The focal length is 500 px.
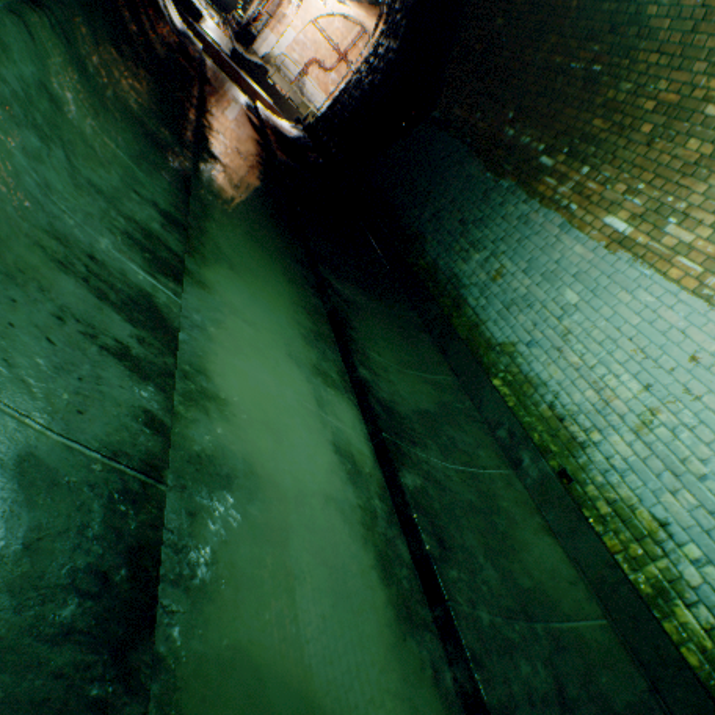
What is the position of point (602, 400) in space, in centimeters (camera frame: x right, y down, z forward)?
(198, 37, 417)

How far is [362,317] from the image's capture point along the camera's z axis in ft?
17.6

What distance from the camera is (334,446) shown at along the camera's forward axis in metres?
3.08

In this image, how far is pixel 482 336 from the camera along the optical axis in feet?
18.0

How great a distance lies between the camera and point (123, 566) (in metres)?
1.28

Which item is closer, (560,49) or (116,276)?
(116,276)

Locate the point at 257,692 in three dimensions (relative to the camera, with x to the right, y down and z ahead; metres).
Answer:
(-0.31, 1.04, 1.47)

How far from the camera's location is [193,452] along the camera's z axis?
80.1 inches

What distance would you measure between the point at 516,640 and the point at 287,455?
5.34 feet

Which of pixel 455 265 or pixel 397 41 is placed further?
pixel 397 41

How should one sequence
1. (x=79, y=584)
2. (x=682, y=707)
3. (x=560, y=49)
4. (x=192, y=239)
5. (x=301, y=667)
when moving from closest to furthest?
(x=79, y=584), (x=301, y=667), (x=682, y=707), (x=192, y=239), (x=560, y=49)

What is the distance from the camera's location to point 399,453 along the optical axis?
3.45 meters

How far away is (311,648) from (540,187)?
18.7 ft

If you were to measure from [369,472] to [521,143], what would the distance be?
5.34 metres

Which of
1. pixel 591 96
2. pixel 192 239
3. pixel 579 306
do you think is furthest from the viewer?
pixel 591 96

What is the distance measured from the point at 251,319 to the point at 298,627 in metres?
2.18

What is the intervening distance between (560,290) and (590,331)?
643 mm

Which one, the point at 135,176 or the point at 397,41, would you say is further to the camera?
the point at 397,41

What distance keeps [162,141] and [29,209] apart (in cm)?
265

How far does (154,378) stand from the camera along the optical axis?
196cm

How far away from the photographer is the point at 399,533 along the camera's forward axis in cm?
292

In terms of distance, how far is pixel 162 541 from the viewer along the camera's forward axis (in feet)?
4.78

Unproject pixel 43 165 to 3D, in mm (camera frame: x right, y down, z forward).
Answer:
(-1408, -849, 2236)
